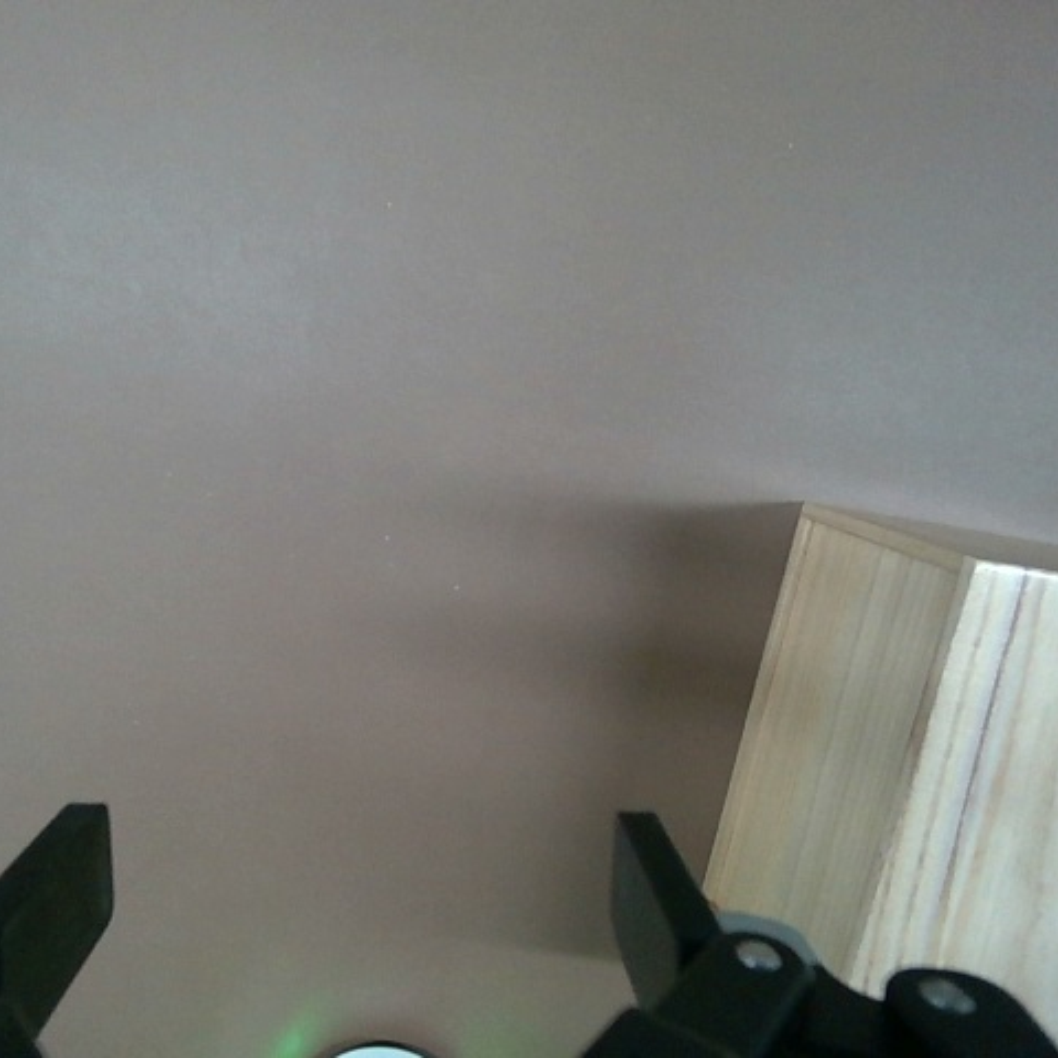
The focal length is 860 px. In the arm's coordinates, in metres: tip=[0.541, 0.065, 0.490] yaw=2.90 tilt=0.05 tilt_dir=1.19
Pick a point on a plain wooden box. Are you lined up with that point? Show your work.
Plain wooden box: pixel (915, 772)
Going straight down, the gripper lands at: (408, 528)
Offset right in the image ≈ 0.280 m
Offset up in the image ≈ -0.113 m
Image right, in the arm's axes = (cos(yaw), sin(yaw)) = (cos(2.90), sin(2.90)) = (-0.971, 0.239)
Image up, in the arm's axes = (-sin(yaw), cos(yaw)) = (-0.239, -0.971)
Move = offset right × image right + offset up × image up = 0.280 × (-0.971, 0.239) + (-0.113) × (-0.239, -0.971) = (-0.245, 0.177) m
Goal = tip + move = (0.541, 0.065) + (-0.245, 0.177) = (0.296, 0.242) m
Distance to move = √((-0.245)² + 0.177²) = 0.302 m
Lined up (within 0.02 m)? 0.302 ≥ 0.02, so no
